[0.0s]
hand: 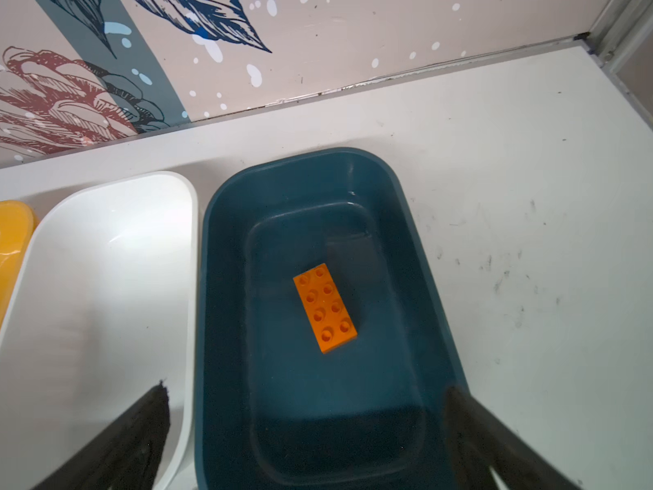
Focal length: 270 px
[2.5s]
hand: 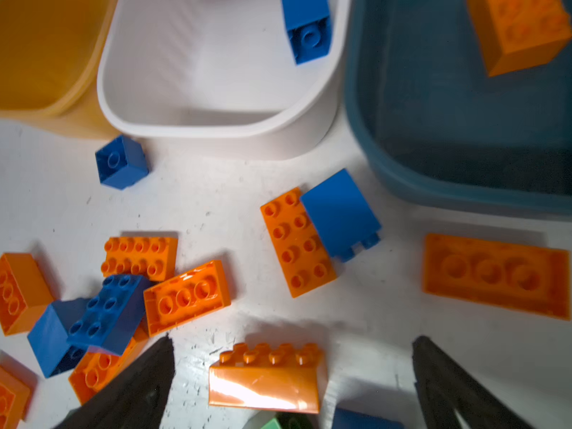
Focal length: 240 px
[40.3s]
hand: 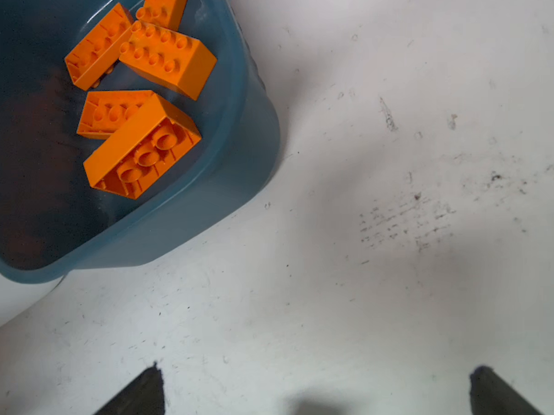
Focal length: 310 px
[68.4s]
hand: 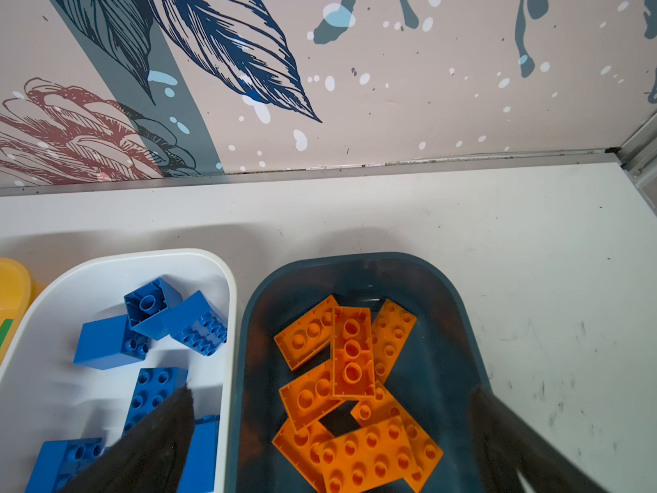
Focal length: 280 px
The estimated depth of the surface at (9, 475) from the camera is 191 mm.
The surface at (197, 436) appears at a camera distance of 200 mm.
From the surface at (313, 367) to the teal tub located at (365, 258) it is 103 mm.
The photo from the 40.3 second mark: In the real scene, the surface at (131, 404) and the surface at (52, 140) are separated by 209 mm, point to point.
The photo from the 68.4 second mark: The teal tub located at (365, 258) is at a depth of 226 mm.
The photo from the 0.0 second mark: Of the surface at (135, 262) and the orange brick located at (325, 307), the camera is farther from the surface at (135, 262).
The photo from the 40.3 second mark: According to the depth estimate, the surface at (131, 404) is 84 mm from the camera.
